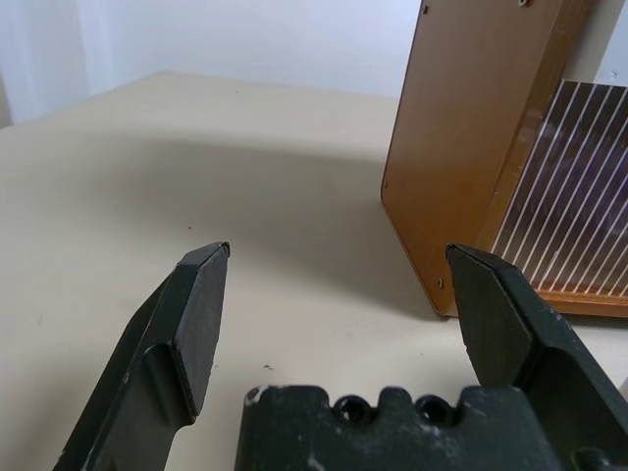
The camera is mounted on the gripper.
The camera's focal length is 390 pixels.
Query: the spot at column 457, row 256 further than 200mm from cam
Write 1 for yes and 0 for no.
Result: 0
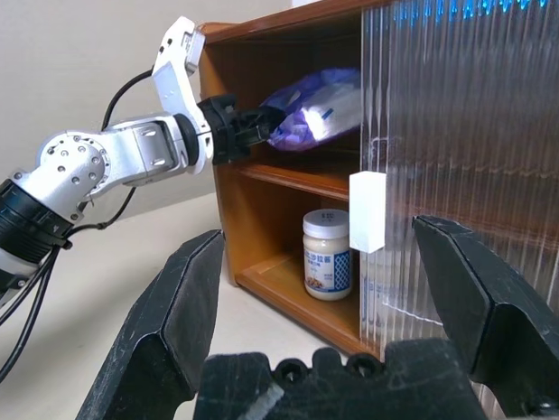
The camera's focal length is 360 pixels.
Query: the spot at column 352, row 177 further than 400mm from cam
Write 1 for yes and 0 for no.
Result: 0
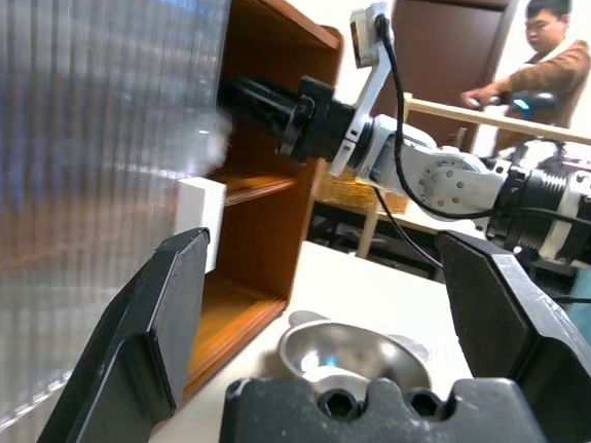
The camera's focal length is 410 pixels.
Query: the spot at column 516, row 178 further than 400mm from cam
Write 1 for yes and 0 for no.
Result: 0
